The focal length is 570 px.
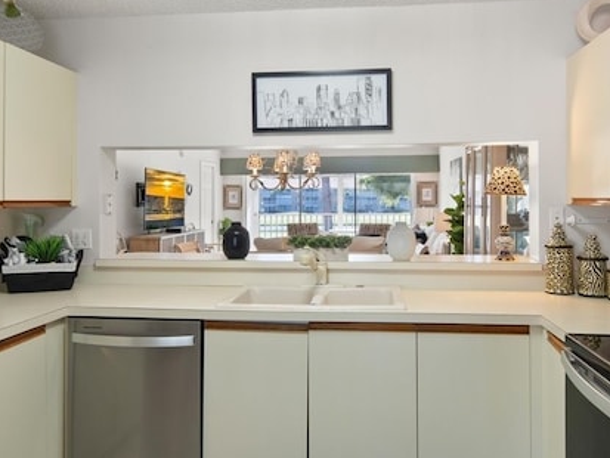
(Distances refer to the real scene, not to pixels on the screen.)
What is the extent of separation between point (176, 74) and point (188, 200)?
15.2ft

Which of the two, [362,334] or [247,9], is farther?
[247,9]

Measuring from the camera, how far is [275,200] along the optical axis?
1015cm

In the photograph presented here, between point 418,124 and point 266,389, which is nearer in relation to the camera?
point 266,389

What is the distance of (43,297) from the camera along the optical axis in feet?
8.37

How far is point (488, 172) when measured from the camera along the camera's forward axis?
557cm

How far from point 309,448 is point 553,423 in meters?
0.91

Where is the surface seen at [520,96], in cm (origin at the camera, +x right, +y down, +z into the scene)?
(102, -62, 272)

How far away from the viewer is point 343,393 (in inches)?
86.2

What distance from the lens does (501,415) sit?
2097 millimetres

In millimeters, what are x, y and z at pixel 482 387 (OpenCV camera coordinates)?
(672, 602, 2110)

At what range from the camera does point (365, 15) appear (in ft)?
9.29

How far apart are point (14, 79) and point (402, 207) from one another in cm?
820

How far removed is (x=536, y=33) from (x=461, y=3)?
1.24 ft

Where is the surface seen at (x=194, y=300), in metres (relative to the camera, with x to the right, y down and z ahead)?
(-0.47, 0.31, 2.44)

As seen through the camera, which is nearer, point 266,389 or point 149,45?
point 266,389

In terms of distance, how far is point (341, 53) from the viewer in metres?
2.85

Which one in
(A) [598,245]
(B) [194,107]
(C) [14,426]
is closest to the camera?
(C) [14,426]

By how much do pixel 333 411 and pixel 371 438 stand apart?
0.18 meters

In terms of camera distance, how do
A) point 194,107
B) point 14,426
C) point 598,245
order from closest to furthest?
point 14,426 < point 598,245 < point 194,107

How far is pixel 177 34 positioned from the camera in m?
2.97

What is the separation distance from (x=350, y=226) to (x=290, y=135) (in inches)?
293

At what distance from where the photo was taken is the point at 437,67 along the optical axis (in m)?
2.78
